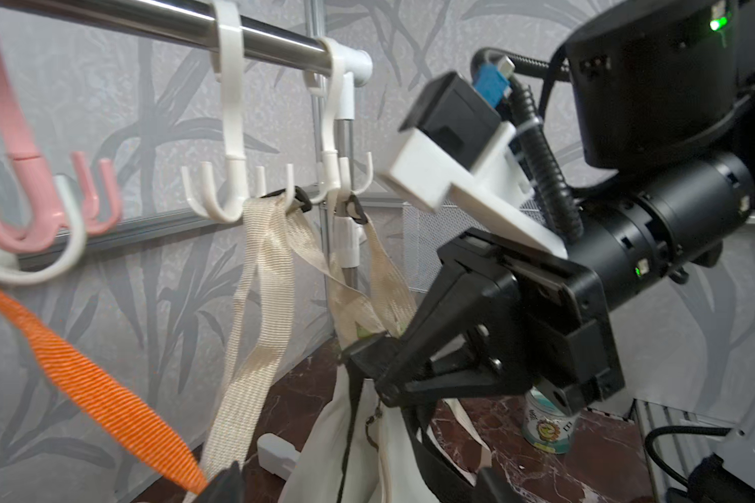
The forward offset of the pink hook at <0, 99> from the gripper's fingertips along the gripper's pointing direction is 95 millimeters.
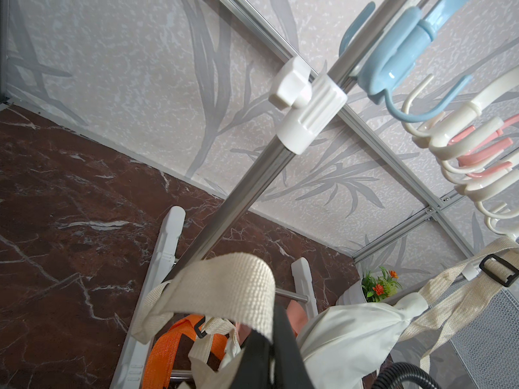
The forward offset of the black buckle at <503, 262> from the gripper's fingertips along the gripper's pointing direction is 160 millimeters.
